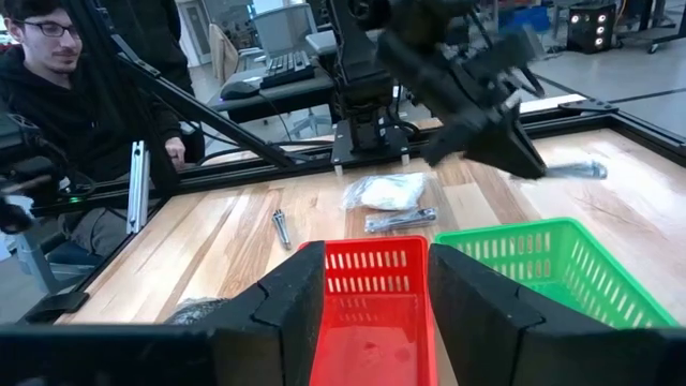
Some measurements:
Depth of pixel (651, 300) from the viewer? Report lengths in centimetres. Estimated at 20.1 cm.
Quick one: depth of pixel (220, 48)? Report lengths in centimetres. About 348.2 cm.
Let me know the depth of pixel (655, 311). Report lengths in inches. Around 7.8 in.
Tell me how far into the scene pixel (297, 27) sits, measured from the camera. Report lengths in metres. Approximately 3.125 m.
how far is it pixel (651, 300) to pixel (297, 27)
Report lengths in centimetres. My estimate is 336.9 cm.
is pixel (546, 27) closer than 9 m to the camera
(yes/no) yes
